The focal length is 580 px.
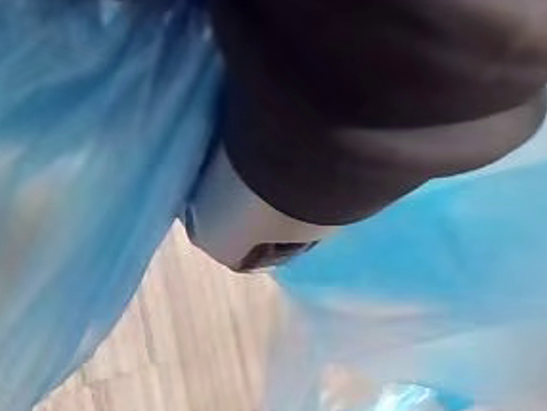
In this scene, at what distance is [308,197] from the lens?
3.50 inches

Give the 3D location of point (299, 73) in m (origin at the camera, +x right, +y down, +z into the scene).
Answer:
(0.003, -0.015, 0.066)

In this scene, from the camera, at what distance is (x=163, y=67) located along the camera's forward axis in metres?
0.089

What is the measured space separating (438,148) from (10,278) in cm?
6.8

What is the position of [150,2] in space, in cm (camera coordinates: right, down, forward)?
(-1.9, -3.1, 8.5)

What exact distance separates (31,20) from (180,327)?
0.745m

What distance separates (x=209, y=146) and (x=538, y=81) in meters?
0.055

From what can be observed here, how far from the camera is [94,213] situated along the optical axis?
0.315ft

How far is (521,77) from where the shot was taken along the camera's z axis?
6.1cm

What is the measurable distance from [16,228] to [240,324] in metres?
0.795

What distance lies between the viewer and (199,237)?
11.9cm

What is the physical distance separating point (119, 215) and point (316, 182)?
0.036 meters

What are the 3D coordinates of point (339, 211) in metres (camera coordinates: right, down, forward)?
(0.010, 0.001, 0.091)

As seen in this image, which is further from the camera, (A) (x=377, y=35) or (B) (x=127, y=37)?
(B) (x=127, y=37)

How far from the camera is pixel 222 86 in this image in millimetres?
86

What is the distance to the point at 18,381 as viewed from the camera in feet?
0.334

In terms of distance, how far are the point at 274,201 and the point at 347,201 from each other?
1.3 centimetres

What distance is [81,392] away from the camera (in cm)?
69.8

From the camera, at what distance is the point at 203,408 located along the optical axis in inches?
31.79
